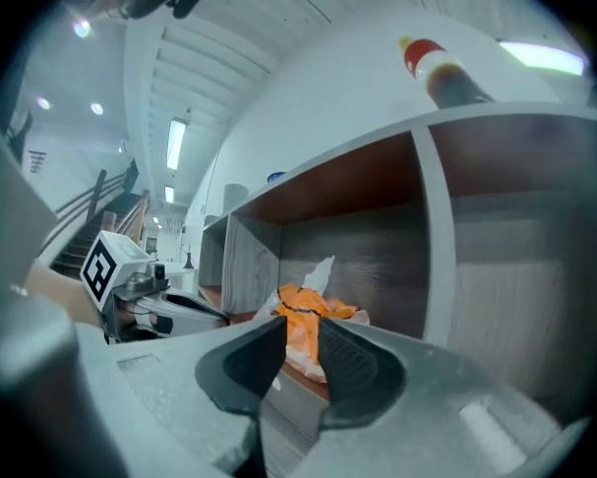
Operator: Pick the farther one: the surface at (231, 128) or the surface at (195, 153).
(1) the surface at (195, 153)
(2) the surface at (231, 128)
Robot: 1
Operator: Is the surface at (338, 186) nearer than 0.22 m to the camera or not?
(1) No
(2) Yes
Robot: 2
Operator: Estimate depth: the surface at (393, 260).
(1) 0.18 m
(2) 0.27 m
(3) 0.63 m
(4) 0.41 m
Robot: 1
